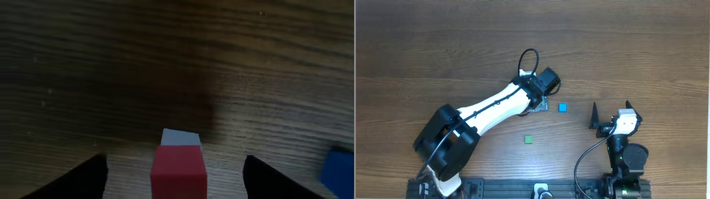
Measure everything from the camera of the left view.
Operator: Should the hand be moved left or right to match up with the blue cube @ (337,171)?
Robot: right
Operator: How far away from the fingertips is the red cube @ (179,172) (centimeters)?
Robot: 1.7cm
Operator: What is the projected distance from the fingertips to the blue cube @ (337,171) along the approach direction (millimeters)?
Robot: 25mm
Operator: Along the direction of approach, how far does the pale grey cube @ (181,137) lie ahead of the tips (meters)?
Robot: 0.027m
